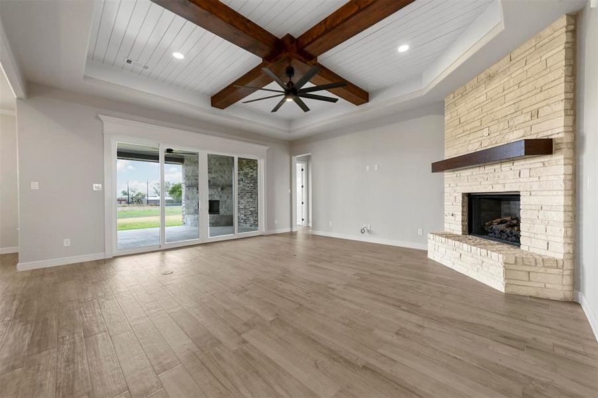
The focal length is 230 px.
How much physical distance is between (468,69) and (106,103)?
243 inches

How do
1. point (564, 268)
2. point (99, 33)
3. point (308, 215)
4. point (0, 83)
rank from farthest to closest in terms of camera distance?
point (308, 215) → point (0, 83) → point (99, 33) → point (564, 268)

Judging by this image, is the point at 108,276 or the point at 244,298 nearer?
the point at 244,298

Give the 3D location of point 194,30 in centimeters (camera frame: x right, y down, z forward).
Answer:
(-136, -219, 304)

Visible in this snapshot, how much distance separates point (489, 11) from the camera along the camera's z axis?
2705 millimetres

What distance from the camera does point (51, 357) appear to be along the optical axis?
1.66m

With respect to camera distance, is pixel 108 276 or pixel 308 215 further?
pixel 308 215

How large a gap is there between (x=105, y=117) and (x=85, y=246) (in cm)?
239

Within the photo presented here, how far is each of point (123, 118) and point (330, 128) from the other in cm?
465

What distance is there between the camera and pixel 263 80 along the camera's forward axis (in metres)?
3.96

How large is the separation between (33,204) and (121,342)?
3701 millimetres

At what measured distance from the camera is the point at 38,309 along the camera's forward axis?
239 cm

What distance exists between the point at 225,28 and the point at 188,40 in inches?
33.6

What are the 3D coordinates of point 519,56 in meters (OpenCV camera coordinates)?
(2.75, -1.78, 2.92)

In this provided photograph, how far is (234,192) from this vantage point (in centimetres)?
638

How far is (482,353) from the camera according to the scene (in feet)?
5.40

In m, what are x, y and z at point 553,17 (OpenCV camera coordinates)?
(2.67, -1.91, 2.46)

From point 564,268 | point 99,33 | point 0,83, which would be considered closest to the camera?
point 564,268

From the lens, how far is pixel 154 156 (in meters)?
5.09

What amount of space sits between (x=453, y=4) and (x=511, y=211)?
2.87 m

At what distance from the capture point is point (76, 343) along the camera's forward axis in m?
1.81

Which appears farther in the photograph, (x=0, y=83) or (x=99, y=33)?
(x=0, y=83)

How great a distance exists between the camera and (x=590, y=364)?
1.54 meters
